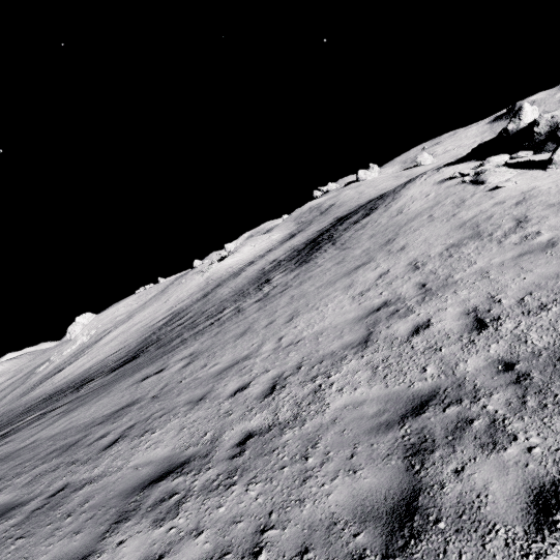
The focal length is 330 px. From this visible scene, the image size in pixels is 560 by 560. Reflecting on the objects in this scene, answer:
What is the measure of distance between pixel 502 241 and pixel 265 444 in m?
8.02

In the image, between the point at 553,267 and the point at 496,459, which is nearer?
the point at 496,459

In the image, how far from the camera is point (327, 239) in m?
21.8

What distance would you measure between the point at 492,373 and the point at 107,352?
115ft

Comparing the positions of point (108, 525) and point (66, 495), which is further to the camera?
point (66, 495)

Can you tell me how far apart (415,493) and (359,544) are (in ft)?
2.40

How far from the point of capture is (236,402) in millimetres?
7074

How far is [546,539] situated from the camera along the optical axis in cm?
247

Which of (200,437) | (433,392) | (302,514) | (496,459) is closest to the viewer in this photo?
(496,459)

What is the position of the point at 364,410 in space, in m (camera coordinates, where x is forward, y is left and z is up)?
(5.04, -1.27, -1.96)

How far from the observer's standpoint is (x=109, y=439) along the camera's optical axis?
26.7ft

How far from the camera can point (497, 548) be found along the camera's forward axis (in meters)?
2.53

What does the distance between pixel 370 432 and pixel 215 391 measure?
4.56 metres

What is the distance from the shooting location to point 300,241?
31.6 metres

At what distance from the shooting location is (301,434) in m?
5.08

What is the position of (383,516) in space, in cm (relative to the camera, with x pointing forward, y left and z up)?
(316, -97, -221)

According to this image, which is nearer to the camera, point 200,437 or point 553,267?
point 200,437

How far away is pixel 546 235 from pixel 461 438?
6872 mm

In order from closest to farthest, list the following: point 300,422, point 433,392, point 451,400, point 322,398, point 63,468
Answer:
point 451,400 < point 433,392 < point 300,422 < point 322,398 < point 63,468

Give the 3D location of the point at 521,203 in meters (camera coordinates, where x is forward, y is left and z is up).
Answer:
(10.82, -7.80, 2.48)

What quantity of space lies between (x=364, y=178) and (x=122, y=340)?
191 ft

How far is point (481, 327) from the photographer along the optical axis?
5.84 meters

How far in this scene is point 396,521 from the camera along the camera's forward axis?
3060 millimetres
